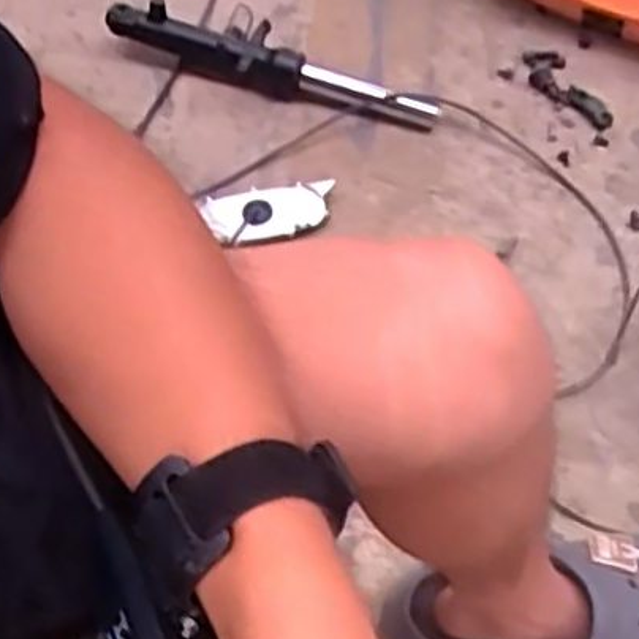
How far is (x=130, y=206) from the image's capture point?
33.8cm

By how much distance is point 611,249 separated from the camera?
3.009 feet

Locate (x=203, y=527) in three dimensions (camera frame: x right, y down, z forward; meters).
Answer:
(-0.033, 0.060, 0.276)

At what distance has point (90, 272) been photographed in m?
0.331

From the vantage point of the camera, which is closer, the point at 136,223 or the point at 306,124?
the point at 136,223

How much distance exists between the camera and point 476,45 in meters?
1.057

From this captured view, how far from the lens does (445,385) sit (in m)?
0.353

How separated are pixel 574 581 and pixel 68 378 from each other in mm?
453

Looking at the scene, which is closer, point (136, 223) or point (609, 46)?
point (136, 223)

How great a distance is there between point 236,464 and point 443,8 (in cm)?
92.5

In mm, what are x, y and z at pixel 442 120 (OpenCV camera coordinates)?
(125, -202, 988)

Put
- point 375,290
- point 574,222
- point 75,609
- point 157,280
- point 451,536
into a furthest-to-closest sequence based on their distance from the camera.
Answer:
point 574,222, point 451,536, point 75,609, point 375,290, point 157,280

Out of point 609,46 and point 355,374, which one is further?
point 609,46

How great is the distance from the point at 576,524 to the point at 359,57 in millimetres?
556

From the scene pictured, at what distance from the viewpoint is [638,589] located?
683mm

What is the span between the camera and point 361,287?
362 millimetres

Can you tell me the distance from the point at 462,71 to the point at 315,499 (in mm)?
836

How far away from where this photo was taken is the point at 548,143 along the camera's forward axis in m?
0.991

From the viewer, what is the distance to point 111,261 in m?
0.329

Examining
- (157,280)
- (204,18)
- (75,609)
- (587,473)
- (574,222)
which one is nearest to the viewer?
(157,280)

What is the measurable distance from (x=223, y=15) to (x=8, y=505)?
2.714ft

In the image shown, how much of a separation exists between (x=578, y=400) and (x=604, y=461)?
0.058 metres

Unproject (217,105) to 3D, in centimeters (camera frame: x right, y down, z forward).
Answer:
(-10.8, -22.6, 102.1)
